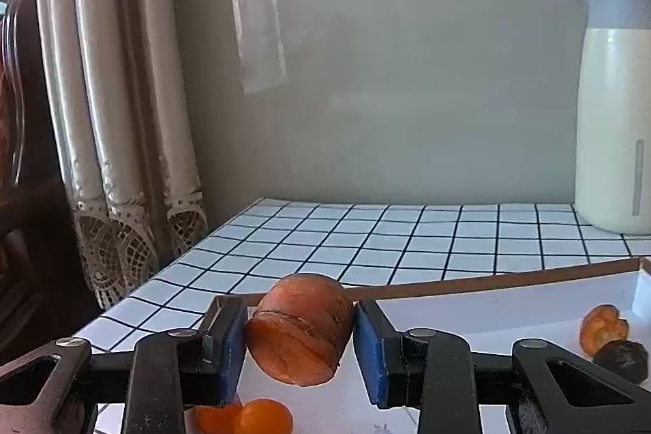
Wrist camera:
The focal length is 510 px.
- If you rotated this photo by 180 degrees, would the orange fruit near column 266, row 423 be the higher of the two, compared with the wrinkled reddish-orange fruit near column 300, row 328?
- Yes
- Would the orange fruit near column 266, row 423 need a longer hook than the wrinkled reddish-orange fruit near column 300, row 328 to pull it in to the camera?
- Yes
